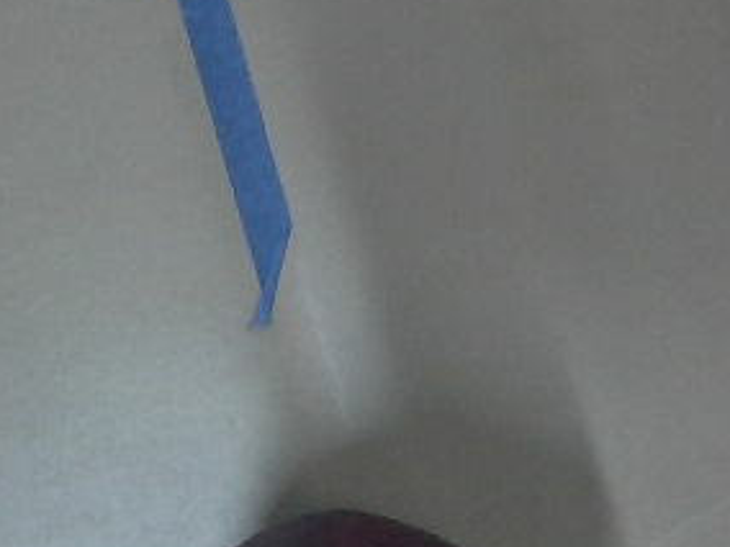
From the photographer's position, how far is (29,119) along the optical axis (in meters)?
0.245

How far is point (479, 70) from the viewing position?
0.239 meters

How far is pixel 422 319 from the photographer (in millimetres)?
243

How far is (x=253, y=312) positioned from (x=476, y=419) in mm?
51

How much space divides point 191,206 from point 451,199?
5.3 cm

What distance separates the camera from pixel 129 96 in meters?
0.244

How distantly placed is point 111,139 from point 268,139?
32mm

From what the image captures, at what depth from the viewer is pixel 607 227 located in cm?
23.9

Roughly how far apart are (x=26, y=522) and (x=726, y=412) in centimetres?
14.7

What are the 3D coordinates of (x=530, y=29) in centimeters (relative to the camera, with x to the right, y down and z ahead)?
(3.3, -4.8, 23.7)

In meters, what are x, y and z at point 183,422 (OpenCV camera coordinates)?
(-0.038, 0.031, 0.248)

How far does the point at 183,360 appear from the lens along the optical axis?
24.7 cm

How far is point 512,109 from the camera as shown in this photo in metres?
0.239

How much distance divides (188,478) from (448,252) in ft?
0.235

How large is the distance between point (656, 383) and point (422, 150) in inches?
2.61

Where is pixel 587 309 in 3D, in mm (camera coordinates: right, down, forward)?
(45, 7, 241)

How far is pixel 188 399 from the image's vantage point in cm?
24.8

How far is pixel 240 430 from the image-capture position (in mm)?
247
